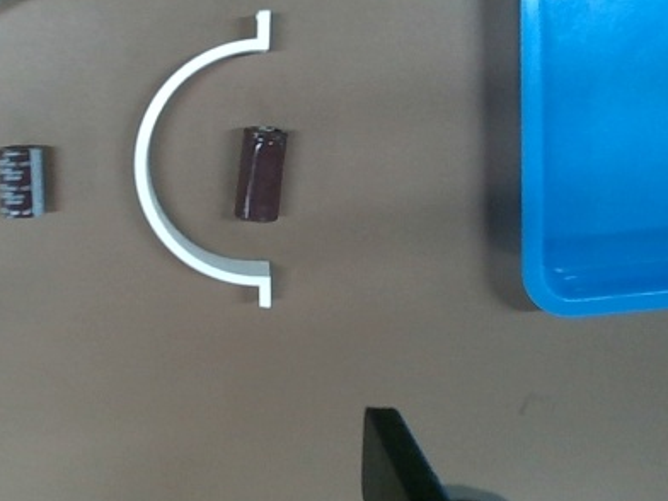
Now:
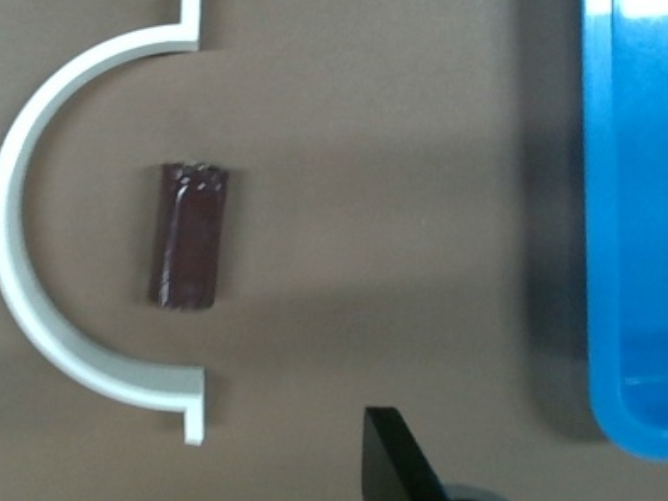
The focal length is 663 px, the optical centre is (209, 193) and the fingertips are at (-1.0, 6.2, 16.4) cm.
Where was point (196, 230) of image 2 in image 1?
[267, 171]
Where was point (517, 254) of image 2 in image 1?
[478, 184]
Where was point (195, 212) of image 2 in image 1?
[266, 159]
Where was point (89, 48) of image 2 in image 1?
[197, 55]
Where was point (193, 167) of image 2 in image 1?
[265, 130]
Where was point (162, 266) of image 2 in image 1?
[245, 195]
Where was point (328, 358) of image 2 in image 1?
[351, 254]
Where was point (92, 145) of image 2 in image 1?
[196, 116]
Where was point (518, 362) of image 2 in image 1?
[479, 255]
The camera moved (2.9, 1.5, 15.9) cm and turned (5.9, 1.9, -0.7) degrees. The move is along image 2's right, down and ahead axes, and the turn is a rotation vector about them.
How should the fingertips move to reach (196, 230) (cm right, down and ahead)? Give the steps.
In image 1: (267, 171)
Lens distortion: small
With the camera's turn undone = (267, 171) rotated by (-5.9, -1.9, 0.7) degrees = (245, 240)
Disparity in x = 245 - 196 = 49 px
Pixels from centre = 245 - 209 = 36 px
Depth = (focal length * move right - pixels from centre * move ahead) / disparity = (663 * 2.9 - 36 * 15.9) / 49 = (1922.7 - 572.4) / 49 = 1350.3 / 49 = 27.6 cm
Right of the camera = (x - centre x) * depth / focal length = (196 - 209) * 27.6 / 663 = -0.5 cm
Down from the camera = (y - centre y) * depth / focal length = (230 - 193) * 27.6 / 663 = 1.5 cm
From the fingertips = (right, down, depth) - fingertips = (-0.5, 1.5, 27.6) - (-1.0, 6.2, 16.4) = (0.5, -4.7, 11.2) cm
Between the fingers? no
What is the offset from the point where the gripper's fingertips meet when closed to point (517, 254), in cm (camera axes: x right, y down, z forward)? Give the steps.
In image 1: (478, 184)
Lens distortion: small
With the camera's turn undone = (478, 184) rotated by (-5.9, -1.9, 0.7) degrees = (453, 255)
Disparity in x = 453 - 517 = -64 px
Pixels from centre = 453 - 209 = 244 px
Depth = (focal length * move right - pixels from centre * move ahead) / disparity = (663 * 2.9 - 244 * 15.9) / (-64) = (1922.7 - 3879.6) / (-64) = -1956.9 / (-64) = 30.6 cm
Right of the camera = (x - centre x) * depth / focal length = (517 - 209) * 30.6 / 663 = 14.2 cm
Down from the camera = (y - centre y) * depth / focal length = (254 - 193) * 30.6 / 663 = 2.8 cm
From the fingertips = (right, down, depth) - fingertips = (14.2, 2.8, 30.6) - (-1.0, 6.2, 16.4) = (15.2, -3.4, 14.2) cm
Between the fingers? no
